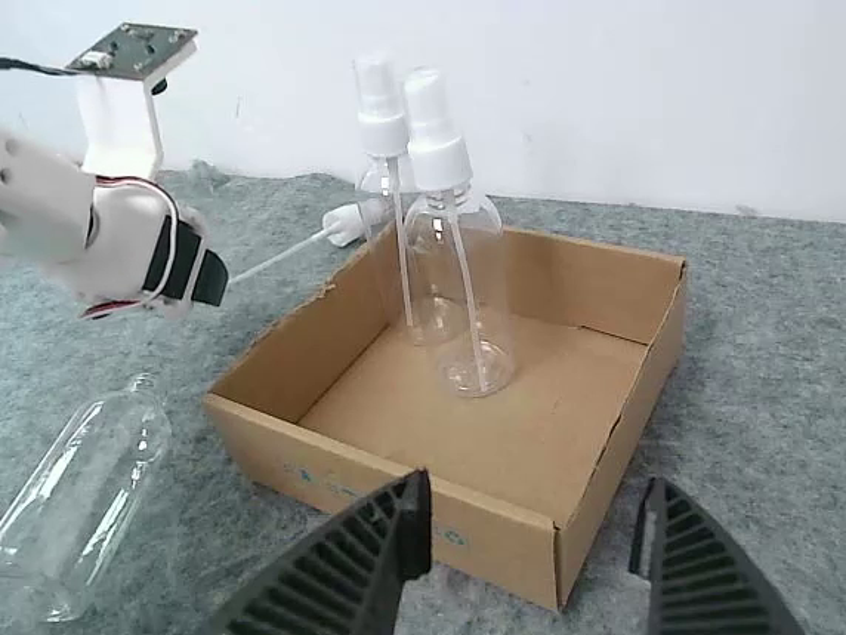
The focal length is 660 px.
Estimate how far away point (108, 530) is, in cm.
35.7
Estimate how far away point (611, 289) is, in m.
0.408
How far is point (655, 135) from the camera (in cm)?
52.8
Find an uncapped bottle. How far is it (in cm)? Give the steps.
Position in the image: (82, 481)
Edge pixels: (15, 619), (142, 373)
Size in the image = sqrt((142 - 15)^2 + (619 - 373)^2) = 277 px
Physical size ≈ 17.0 cm
Depth = focal length * physical size / size in the image = 660 * 17.0 / 277 = 40.5 cm
